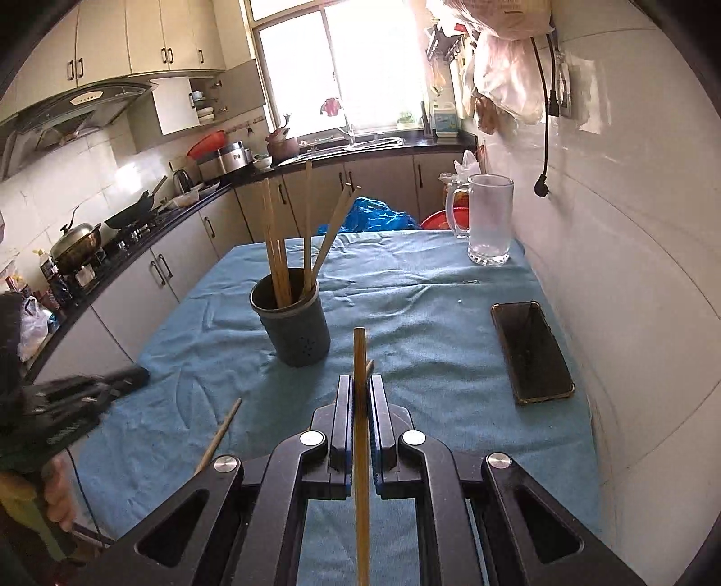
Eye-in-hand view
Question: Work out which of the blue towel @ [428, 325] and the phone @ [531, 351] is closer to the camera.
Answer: the phone

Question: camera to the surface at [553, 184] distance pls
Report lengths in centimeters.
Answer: about 46.5 cm

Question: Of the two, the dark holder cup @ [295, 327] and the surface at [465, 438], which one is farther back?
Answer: the dark holder cup @ [295, 327]

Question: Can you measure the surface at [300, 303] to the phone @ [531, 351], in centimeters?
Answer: about 28.1 cm

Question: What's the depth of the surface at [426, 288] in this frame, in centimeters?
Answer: about 42.0 cm

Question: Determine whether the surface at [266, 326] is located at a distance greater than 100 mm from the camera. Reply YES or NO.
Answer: YES

